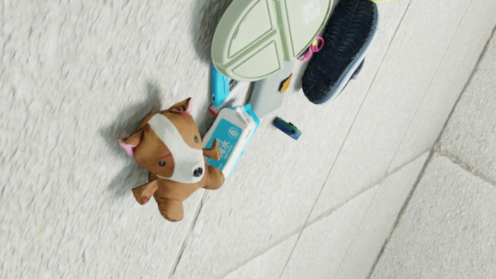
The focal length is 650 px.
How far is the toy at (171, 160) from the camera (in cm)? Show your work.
Edge pixels: (130, 134), (182, 219)
Real span ≈ 14.6 cm
Span in pixels = √((182 − 130)² + (219 − 134)²) = 100 px
Distance from the camera = focal length × real span / span in pixels = 650 × 14.6 / 100 = 94.9 cm
